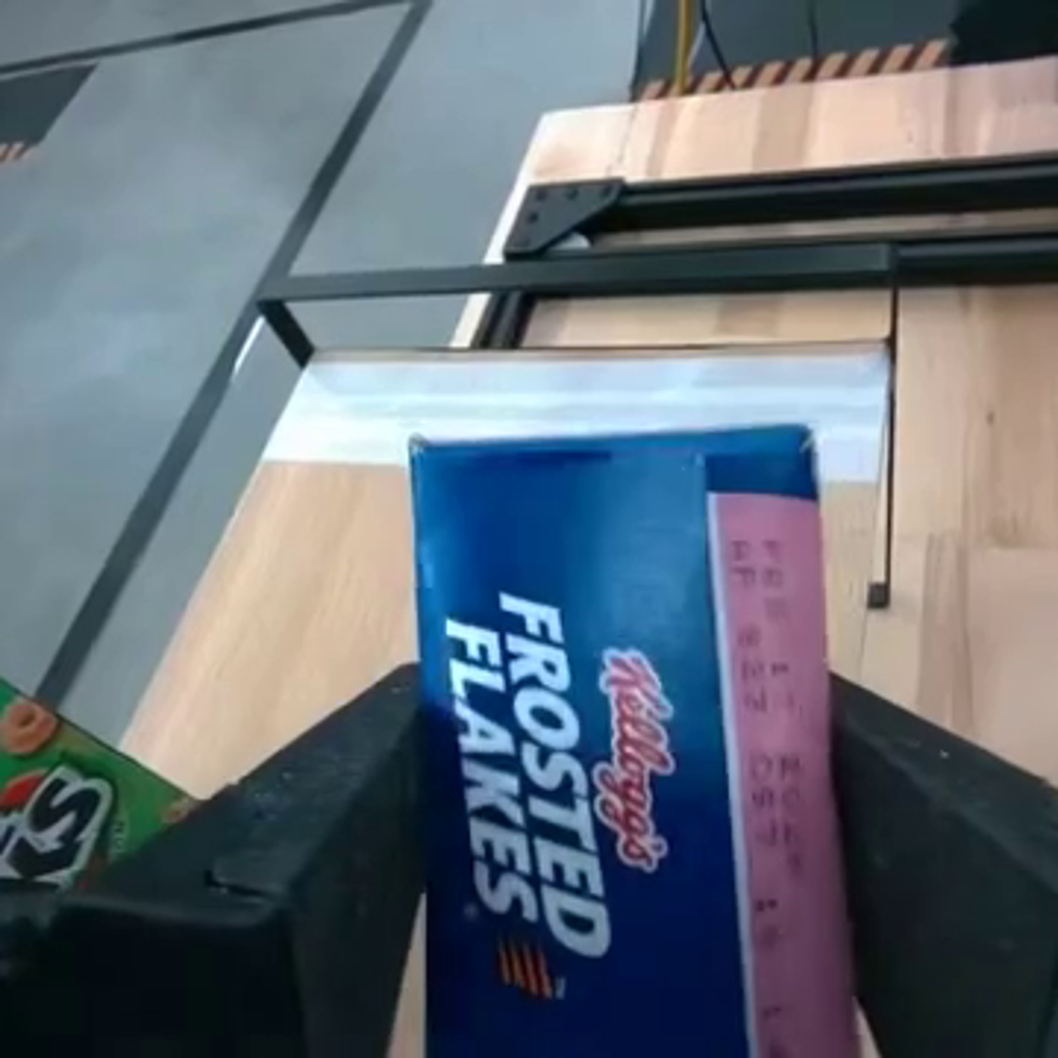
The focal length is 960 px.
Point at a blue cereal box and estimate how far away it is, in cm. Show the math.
Location: (639, 936)
Endpoints: (428, 751), (828, 741)
Apparent size = sqrt((828 - 428)**2 + (751 - 741)**2) = 400 px
Physical size ~ 3.8 cm
Depth = focal length * physical size / apparent size = 960 * 3.8 / 400 = 9.1 cm
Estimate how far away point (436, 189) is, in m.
2.144
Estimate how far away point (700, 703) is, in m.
0.086
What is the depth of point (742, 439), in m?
0.087
